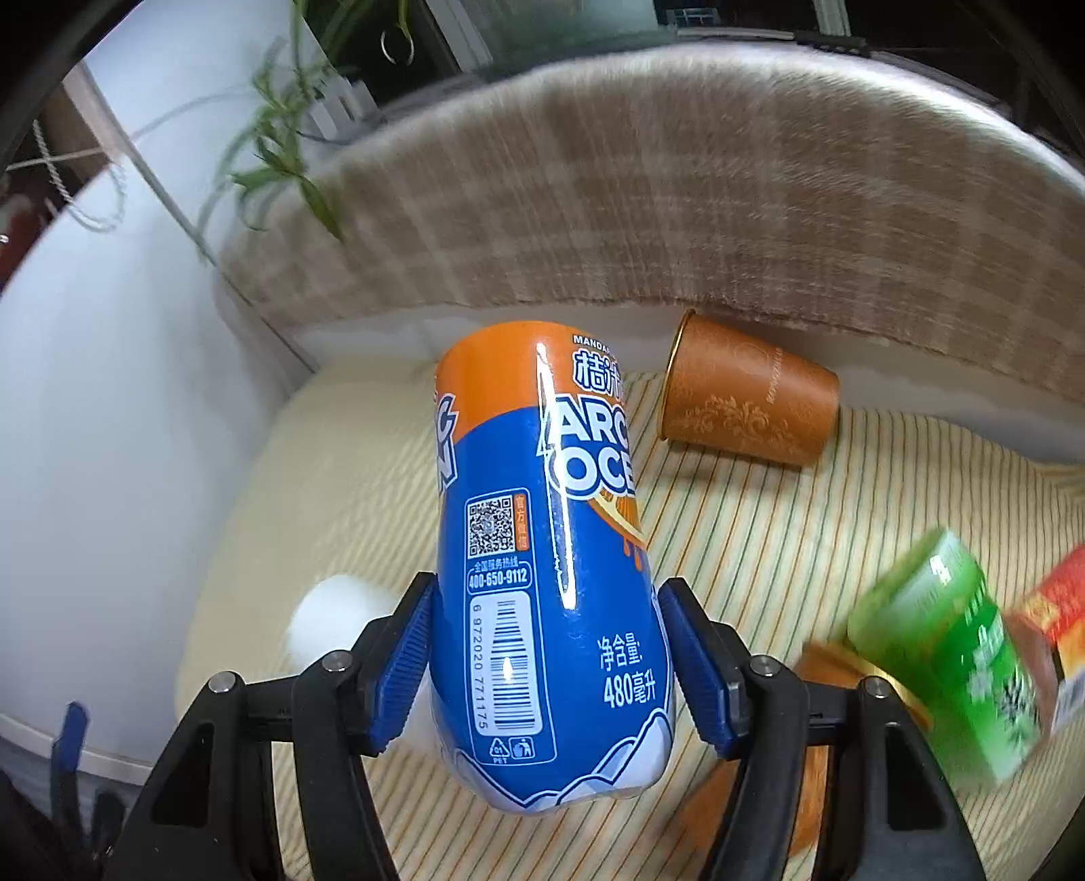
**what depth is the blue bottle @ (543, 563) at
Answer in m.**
Approximately 0.085 metres.

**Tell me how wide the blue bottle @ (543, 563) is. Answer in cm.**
Probably around 4.9 centimetres.

